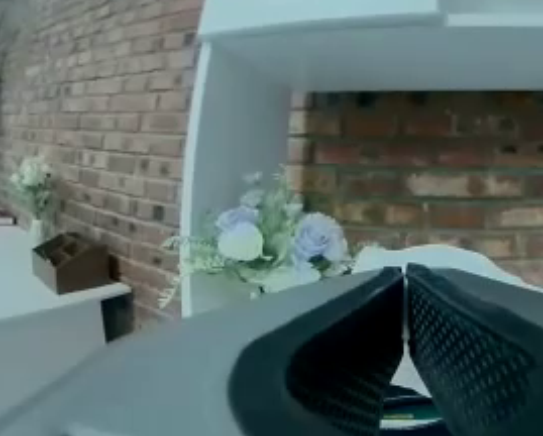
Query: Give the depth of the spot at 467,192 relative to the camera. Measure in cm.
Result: The spot at 467,192 sits about 48.0 centimetres away.
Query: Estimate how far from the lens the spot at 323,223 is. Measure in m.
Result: Roughly 0.375 metres from the viewpoint.
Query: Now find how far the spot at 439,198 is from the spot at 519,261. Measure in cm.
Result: It comes to 19.5 centimetres.
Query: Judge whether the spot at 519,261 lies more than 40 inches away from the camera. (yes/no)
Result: No
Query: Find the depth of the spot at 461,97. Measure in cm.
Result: Roughly 45.6 centimetres from the viewpoint.
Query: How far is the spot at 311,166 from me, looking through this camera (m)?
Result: I'd say 0.627 metres.
